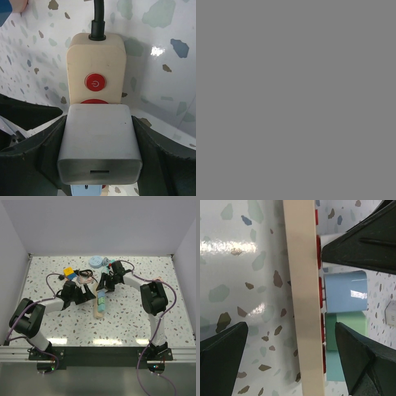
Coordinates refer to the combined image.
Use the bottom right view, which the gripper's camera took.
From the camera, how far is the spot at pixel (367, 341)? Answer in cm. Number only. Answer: 9.5
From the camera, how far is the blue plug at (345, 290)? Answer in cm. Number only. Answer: 15.8
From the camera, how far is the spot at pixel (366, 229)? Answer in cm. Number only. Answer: 13.0
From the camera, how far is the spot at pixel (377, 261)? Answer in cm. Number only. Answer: 13.1
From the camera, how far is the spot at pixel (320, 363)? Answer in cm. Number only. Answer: 17.7
